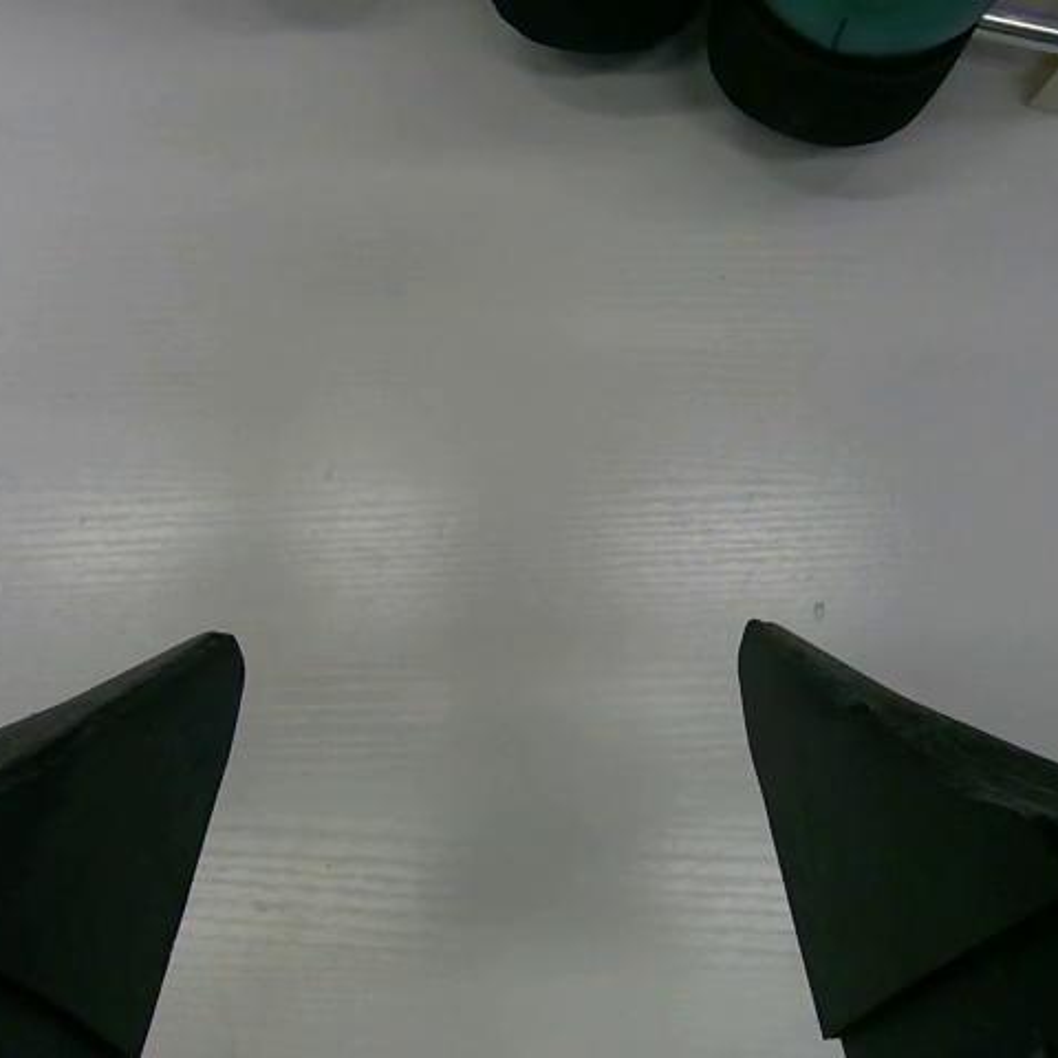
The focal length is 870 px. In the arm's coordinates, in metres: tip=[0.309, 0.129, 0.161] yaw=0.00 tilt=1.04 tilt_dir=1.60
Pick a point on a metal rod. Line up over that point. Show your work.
Metal rod: pixel (1054, 34)
Where the gripper would land: (527, 663)
Gap right in the picture ≈ 0.168 m
Gap up in the picture ≈ 0.187 m
Picture right, in the arm's axes = (cos(yaw), sin(yaw)) = (cos(0.00), sin(0.00)) = (1.000, 0.000)
Picture up, in the arm's axes = (-sin(yaw), cos(yaw)) = (0.000, 1.000)
Move = gap right · picture right + gap up · picture up = 0.168 · (1.000, 0.000) + 0.187 · (0.000, 1.000) = (0.168, 0.187) m
Goal = tip + move = (0.309, 0.129) + (0.168, 0.187) = (0.477, 0.316) m
Length of the move = √(0.168² + 0.187²) = 0.251 m
Lined up already (within 0.02 m)? 0.251 ≥ 0.02, so no
